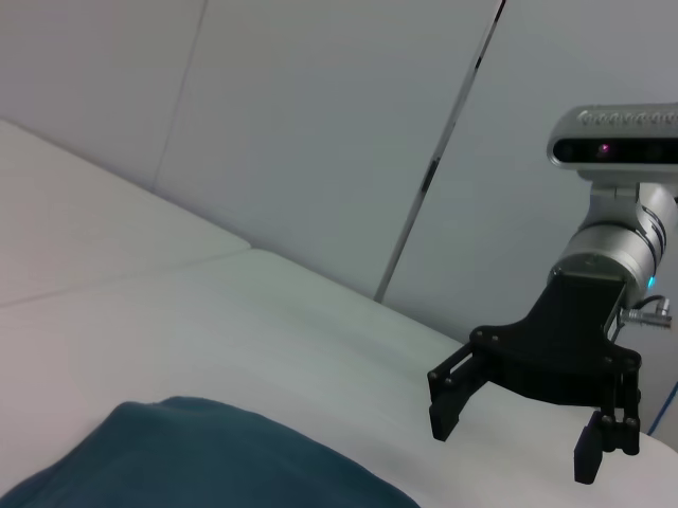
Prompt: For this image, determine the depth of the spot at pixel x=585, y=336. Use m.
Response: 0.377 meters

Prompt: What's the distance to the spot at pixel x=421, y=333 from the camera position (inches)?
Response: 31.6 inches

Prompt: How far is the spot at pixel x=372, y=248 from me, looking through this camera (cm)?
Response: 87.0 centimeters

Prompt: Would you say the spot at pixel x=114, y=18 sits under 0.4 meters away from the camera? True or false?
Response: false

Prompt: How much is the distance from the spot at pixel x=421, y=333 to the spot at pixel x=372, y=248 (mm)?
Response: 139 millimeters

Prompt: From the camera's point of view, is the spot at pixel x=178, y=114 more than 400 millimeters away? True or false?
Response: true

